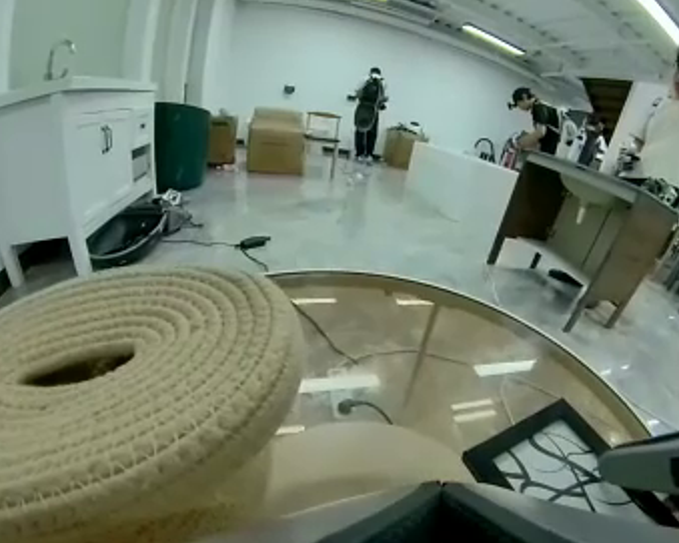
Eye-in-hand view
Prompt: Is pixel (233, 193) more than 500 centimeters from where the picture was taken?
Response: No.

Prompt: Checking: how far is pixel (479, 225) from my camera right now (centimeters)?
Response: Approx. 275.1 centimeters.

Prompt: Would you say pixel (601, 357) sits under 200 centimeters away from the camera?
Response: Yes.

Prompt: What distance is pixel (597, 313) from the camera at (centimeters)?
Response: Approx. 145.6 centimeters.

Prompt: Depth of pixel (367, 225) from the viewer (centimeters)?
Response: Approx. 220.9 centimeters.

